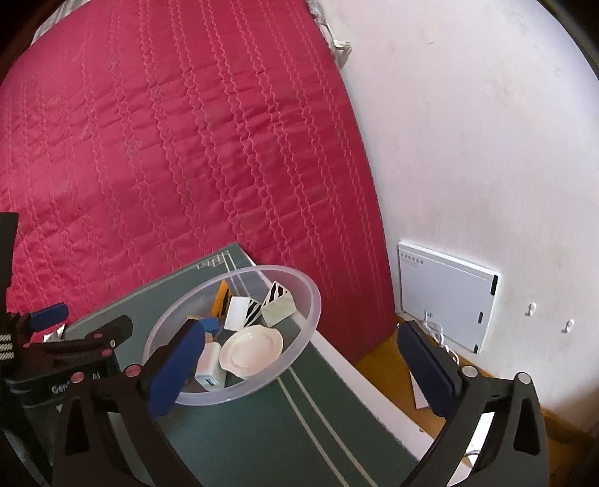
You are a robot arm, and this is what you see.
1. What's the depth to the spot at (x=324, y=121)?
62.5cm from the camera.
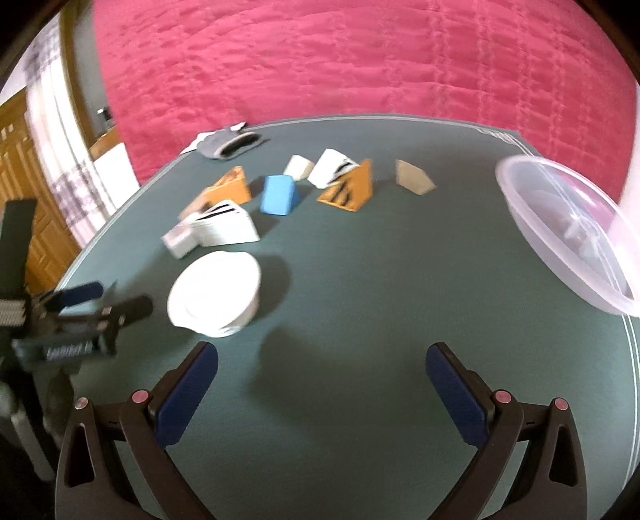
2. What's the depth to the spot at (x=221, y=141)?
40.0cm from the camera.
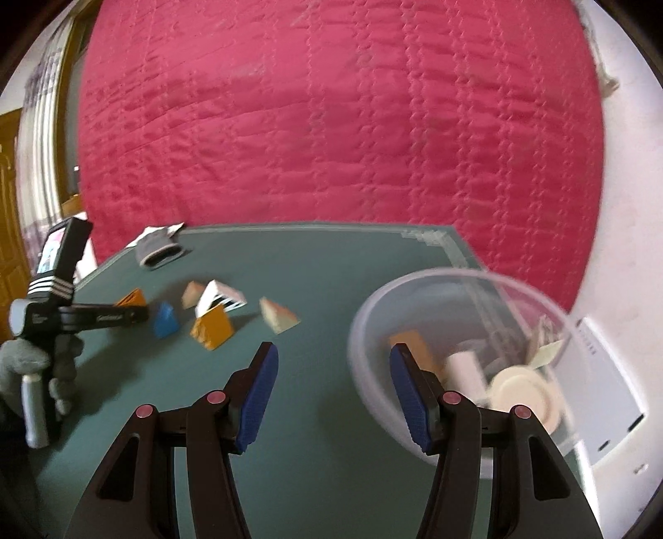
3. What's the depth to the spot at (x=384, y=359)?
20.3cm from the camera.
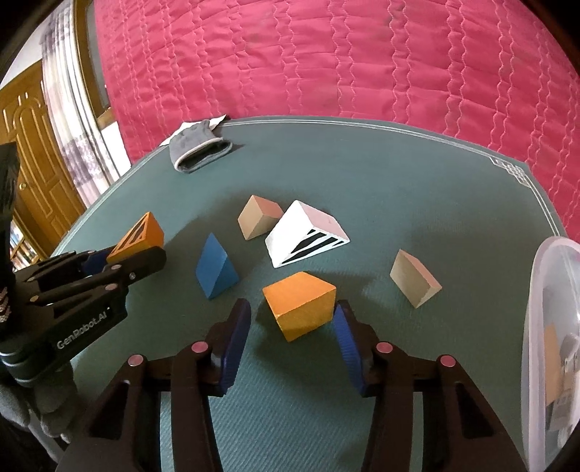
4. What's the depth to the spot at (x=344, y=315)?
9.7cm from the camera.
